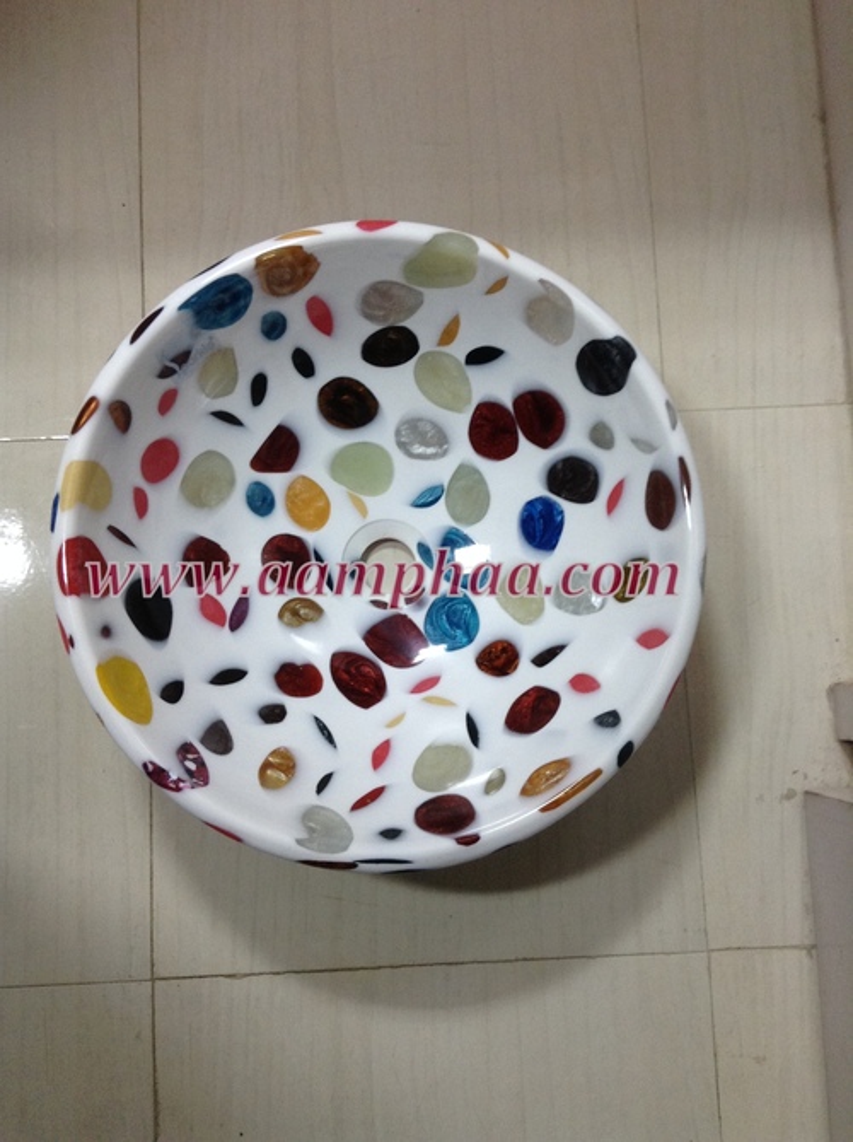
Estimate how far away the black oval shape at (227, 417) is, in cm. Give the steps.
Endpoints: (209, 412), (244, 425)
True size ≈ 2.5 cm
Size in pixels = √((244 − 209)² + (425 − 412)²) = 37 px
Focal length ≈ 1090 px
Depth = focal length × true size / size in pixels = 1090 × 2.5 / 37 = 73.6 cm
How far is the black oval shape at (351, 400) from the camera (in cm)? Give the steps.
Endpoints: (317, 403), (379, 403)
True size ≈ 4.4 cm
Size in pixels = 379 − 317 = 62 px
Depth = focal length × true size / size in pixels = 1090 × 4.4 / 62 = 77.4 cm
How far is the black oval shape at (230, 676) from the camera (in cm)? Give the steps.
Endpoints: (209, 680), (247, 673)
True size ≈ 2.6 cm
Size in pixels = √((247 − 209)² + (680 − 673)²) = 39 px
Depth = focal length × true size / size in pixels = 1090 × 2.6 / 39 = 72.7 cm
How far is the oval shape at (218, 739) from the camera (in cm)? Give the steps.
Endpoints: (218, 718), (218, 755)
True size ≈ 2.3 cm
Size in pixels = 755 − 718 = 37 px
Depth = focal length × true size / size in pixels = 1090 × 2.3 / 37 = 67.8 cm
